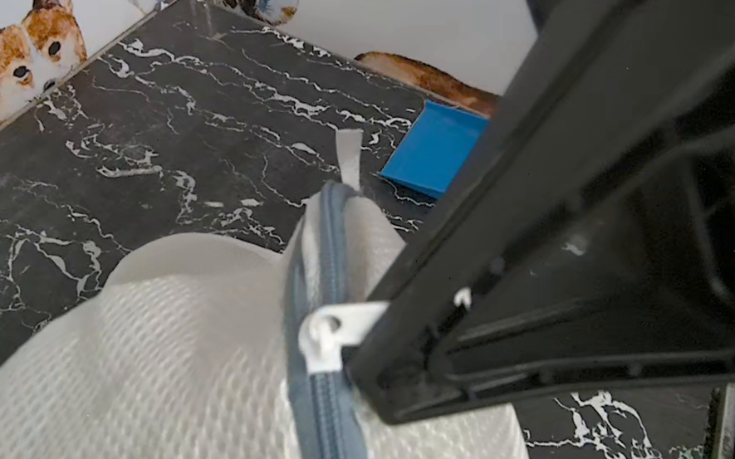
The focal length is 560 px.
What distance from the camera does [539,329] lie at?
115 millimetres

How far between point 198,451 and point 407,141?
0.514 meters

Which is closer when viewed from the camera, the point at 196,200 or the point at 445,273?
the point at 445,273

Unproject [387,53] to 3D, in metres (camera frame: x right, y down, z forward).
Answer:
(0.024, -0.215, 0.729)

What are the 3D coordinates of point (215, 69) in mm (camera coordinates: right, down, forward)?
(-184, -181, 666)

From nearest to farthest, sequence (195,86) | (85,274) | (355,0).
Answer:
(85,274) < (195,86) < (355,0)

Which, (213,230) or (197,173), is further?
(197,173)

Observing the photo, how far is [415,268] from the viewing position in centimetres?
10.9

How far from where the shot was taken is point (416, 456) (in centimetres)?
11.6

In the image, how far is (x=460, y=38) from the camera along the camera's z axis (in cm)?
66.5

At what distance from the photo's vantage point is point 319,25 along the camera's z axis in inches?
29.64

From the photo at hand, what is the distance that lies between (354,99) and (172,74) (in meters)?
0.217

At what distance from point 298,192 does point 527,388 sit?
1.516ft

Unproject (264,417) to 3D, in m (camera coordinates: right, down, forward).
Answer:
(-0.021, 0.036, 0.112)

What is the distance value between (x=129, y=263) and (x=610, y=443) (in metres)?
0.400

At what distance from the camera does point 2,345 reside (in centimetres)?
43.7

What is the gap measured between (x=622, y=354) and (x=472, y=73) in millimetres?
618

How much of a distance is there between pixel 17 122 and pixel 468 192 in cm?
62.5

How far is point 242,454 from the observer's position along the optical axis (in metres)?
0.111

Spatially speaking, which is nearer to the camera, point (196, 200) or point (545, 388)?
point (545, 388)

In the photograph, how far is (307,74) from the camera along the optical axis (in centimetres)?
67.4

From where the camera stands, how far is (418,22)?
2.229 feet

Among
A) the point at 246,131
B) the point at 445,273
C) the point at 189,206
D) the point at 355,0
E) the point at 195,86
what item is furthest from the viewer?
the point at 355,0
